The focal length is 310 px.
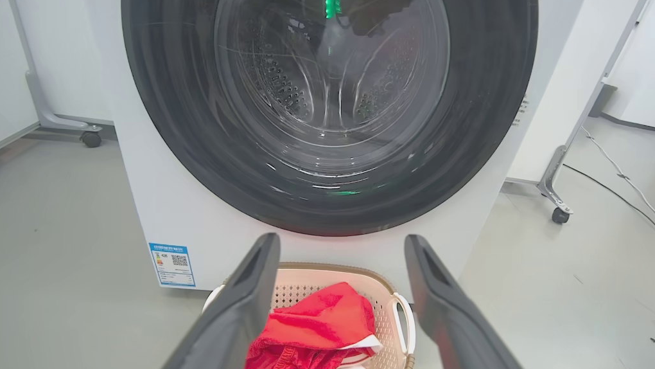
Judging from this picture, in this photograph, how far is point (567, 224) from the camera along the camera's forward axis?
3.209 feet

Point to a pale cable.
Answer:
(653, 209)

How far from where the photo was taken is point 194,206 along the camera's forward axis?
1.734 feet

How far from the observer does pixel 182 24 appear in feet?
1.296

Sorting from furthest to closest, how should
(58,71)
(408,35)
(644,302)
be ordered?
(58,71) → (644,302) → (408,35)

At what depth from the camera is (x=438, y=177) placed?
1.424 ft

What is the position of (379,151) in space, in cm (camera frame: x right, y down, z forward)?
(8.0, -4.9, 47.5)

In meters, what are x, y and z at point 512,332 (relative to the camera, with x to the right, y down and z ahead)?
(0.377, 0.299, 0.584)

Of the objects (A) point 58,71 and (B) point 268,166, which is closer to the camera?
(B) point 268,166

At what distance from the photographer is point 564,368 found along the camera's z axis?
51.9cm

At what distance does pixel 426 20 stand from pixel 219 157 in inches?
12.85

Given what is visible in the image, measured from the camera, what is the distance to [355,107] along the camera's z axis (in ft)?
1.537

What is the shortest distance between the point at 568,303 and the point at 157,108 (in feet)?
2.966

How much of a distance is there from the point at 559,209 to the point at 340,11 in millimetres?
1003

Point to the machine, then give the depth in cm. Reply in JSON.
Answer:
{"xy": [340, 242], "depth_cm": 54.7}

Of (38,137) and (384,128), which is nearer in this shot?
(384,128)

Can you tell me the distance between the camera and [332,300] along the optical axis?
490mm

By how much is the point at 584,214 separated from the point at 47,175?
1713 millimetres

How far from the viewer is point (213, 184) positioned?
18.92 inches
